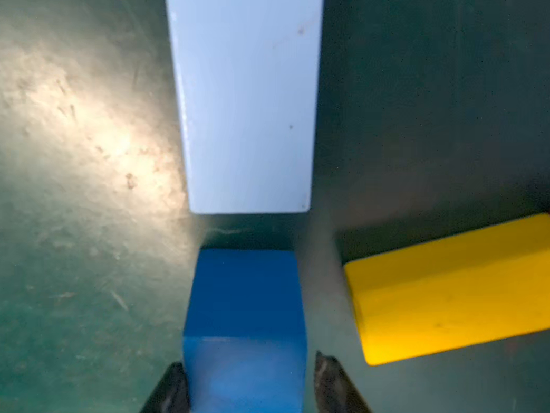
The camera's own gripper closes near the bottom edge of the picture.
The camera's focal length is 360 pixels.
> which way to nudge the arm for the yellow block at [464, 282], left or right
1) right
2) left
1
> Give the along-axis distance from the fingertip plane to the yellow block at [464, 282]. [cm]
1.3 cm
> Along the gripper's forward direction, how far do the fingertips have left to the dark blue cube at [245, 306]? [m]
0.005 m
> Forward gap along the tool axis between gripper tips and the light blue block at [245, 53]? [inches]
0.5 in
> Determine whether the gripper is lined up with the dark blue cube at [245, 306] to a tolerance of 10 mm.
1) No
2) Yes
1
